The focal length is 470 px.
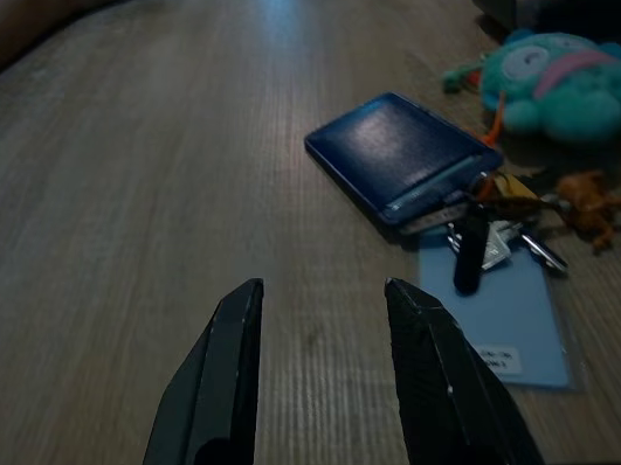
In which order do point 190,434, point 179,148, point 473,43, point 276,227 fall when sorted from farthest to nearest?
1. point 473,43
2. point 179,148
3. point 276,227
4. point 190,434

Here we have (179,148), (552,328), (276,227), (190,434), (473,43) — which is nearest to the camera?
(190,434)

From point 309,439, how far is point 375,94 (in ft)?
0.773

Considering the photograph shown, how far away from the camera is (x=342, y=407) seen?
6.77 inches

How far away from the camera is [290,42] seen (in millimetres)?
398

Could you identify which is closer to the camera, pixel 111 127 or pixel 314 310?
pixel 314 310

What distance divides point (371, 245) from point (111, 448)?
0.141 meters

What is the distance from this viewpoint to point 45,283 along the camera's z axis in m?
0.233

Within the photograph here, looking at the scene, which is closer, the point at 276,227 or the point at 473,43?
the point at 276,227

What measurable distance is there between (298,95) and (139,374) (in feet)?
0.731

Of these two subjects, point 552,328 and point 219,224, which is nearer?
point 552,328

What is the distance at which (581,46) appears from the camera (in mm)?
253

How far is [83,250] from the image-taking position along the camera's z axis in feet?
0.809

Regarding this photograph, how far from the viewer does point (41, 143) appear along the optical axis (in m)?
0.338

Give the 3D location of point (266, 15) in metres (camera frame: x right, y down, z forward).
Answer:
(-0.042, -0.211, 0.451)

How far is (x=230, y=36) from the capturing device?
0.426 m

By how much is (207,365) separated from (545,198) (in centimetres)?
19.6

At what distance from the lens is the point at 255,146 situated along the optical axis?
11.58 inches

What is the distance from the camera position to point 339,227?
0.237 m

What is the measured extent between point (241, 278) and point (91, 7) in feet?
1.562

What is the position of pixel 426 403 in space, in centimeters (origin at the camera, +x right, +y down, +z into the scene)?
(2.1, 3.1, 8.4)

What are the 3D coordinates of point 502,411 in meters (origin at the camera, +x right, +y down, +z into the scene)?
(0.029, 0.027, 0.070)

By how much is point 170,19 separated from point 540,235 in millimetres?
431
